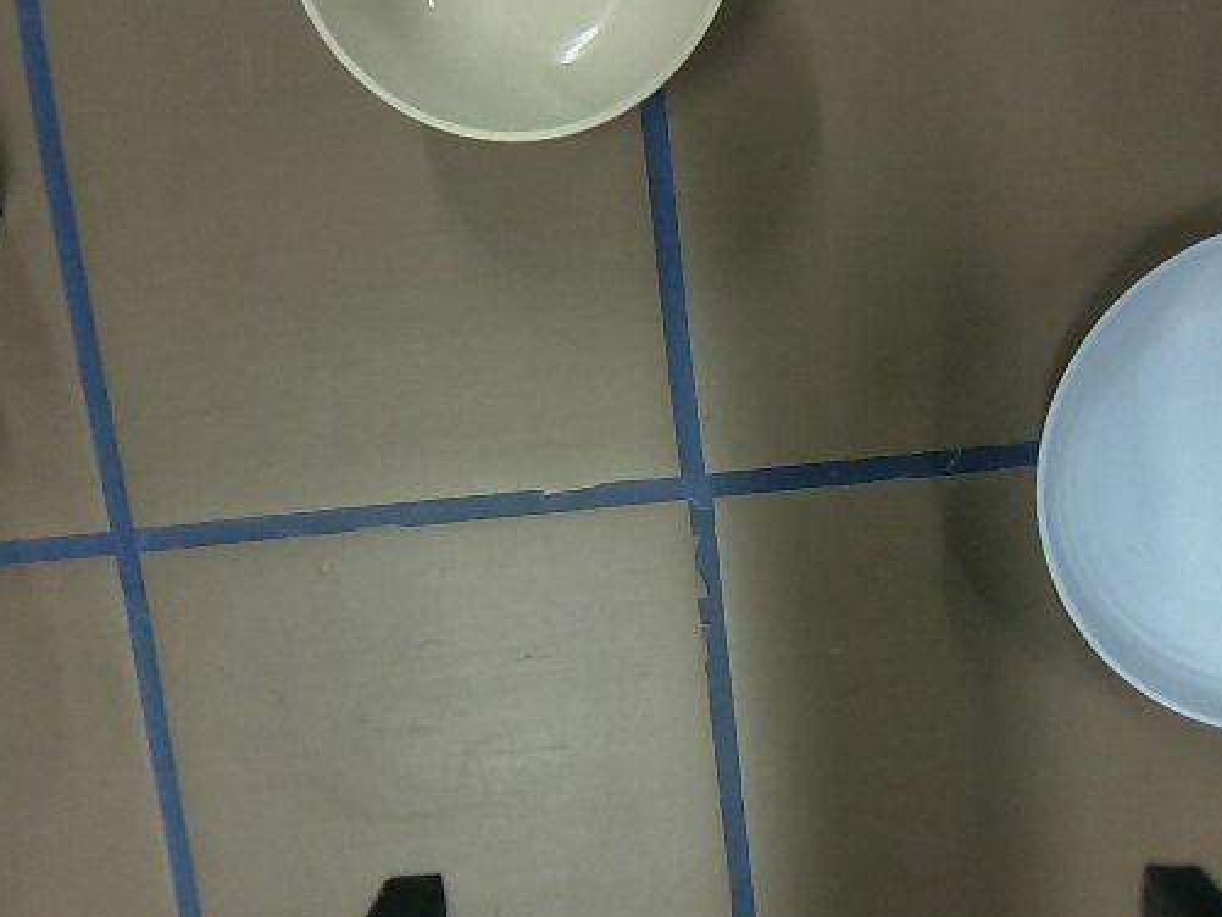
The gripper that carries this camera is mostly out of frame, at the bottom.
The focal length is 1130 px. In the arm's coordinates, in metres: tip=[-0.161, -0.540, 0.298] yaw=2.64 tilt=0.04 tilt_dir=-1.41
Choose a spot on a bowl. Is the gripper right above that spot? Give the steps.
Bowl: pixel (501, 18)
Spot straight below the gripper: (752, 564)
Offset right in the image: about -0.091 m
Offset up in the image: about 0.214 m
Image right, in the arm's axes = (cos(yaw), sin(yaw)) = (cos(2.64), sin(2.64)) = (-0.877, 0.481)
Image up, in the arm's axes = (-sin(yaw), cos(yaw)) = (-0.481, -0.877)
Move = offset right * image right + offset up * image up = -0.091 * (-0.877, 0.481) + 0.214 * (-0.481, -0.877) = (-0.023, -0.231) m
New position = tip + move = (-0.161, -0.540) + (-0.023, -0.231) = (-0.184, -0.771) m
Length of the move = sqrt((-0.023)^2 + (-0.231)^2) = 0.232 m
Lined up (within 0.02 m)? 0.232 >= 0.02, so no
